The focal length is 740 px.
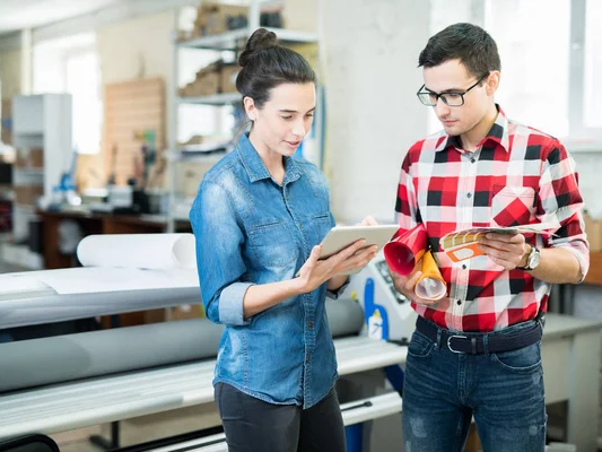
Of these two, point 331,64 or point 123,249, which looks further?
point 331,64

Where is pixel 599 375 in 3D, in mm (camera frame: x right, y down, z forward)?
(1222, 613, 3001)

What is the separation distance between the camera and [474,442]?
8.92 feet

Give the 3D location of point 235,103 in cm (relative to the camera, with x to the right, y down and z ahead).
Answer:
(-43, -81, 490)

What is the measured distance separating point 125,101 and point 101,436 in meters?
5.07

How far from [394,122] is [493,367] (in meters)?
2.82

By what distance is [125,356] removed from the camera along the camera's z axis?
6.72 feet

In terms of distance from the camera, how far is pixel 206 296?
142 cm

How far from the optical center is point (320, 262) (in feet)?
4.41

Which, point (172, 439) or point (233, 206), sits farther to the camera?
point (172, 439)

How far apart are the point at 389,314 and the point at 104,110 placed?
21.5 ft

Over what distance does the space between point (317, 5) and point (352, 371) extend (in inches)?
125

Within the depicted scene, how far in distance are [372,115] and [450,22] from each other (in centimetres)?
74

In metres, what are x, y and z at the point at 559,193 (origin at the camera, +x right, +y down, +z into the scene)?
(0.53, -0.07, 1.49)

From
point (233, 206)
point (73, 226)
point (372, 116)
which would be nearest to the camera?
point (233, 206)

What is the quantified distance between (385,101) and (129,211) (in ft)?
9.57

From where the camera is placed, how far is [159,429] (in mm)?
3515

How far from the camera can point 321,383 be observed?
1.50 meters

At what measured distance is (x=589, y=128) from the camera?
3348mm

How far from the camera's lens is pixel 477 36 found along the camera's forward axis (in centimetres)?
150

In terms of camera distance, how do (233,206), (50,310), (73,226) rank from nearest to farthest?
(233,206) < (50,310) < (73,226)

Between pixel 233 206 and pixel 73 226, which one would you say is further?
pixel 73 226

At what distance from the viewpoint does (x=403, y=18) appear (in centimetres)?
404
